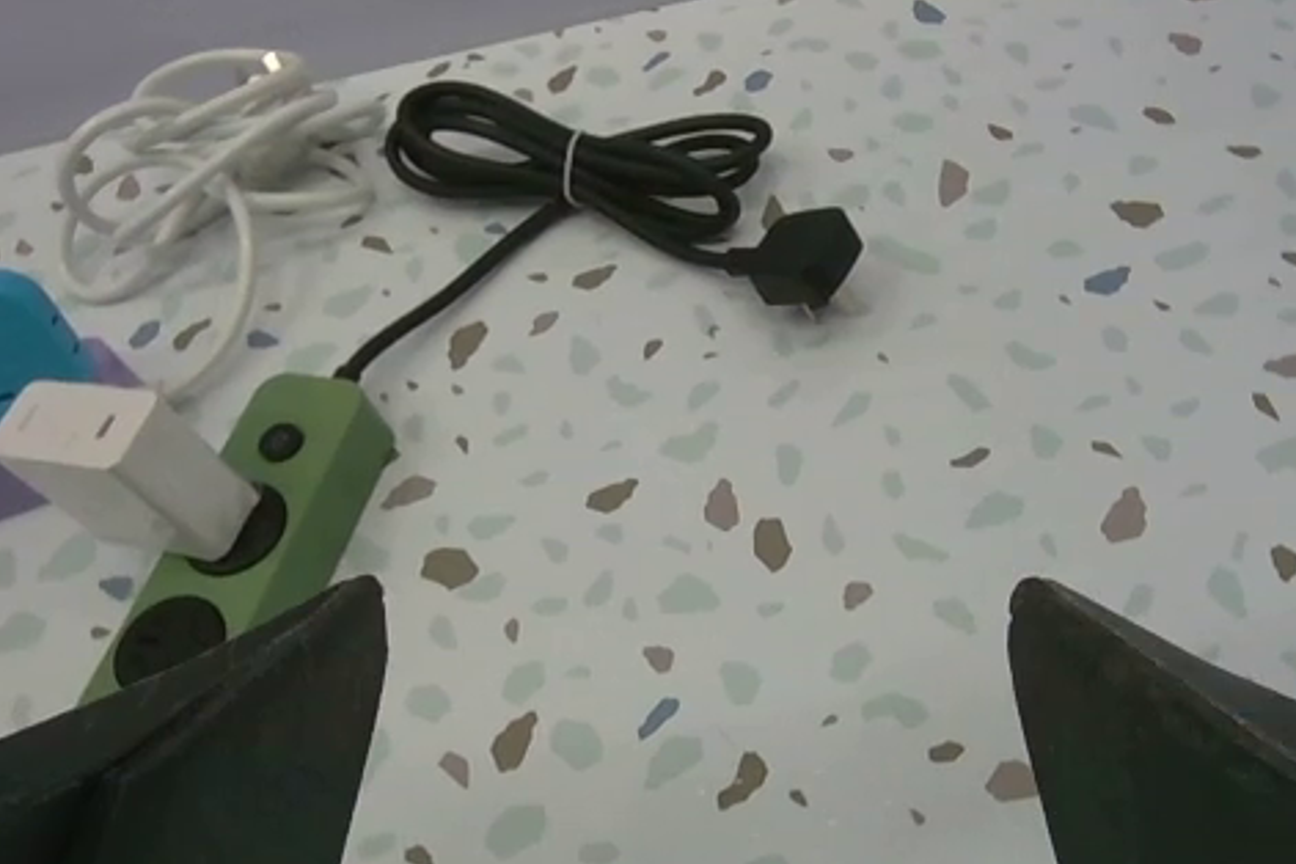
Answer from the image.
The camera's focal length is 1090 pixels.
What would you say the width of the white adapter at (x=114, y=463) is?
Roughly 7.7 centimeters

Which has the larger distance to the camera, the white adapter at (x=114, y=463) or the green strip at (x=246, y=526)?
The green strip

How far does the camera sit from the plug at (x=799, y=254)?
Roughly 38.6 centimeters

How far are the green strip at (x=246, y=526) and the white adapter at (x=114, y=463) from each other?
Roughly 5.8 centimeters

